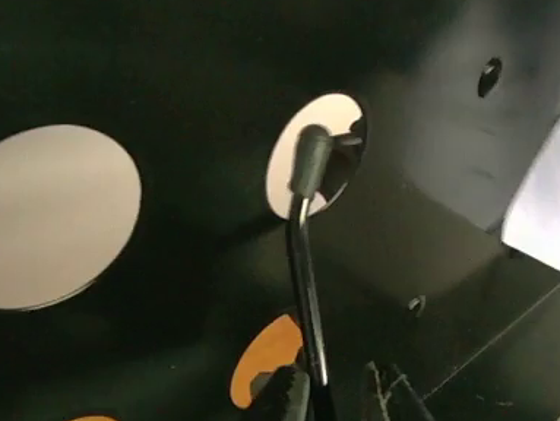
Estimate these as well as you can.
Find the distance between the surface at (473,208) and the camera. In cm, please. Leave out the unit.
15.4
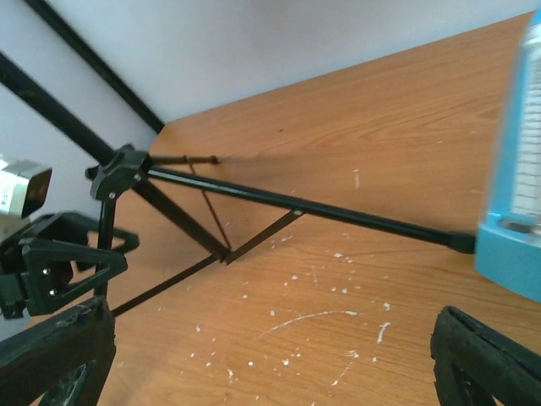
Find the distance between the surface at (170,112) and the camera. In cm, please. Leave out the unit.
89.9
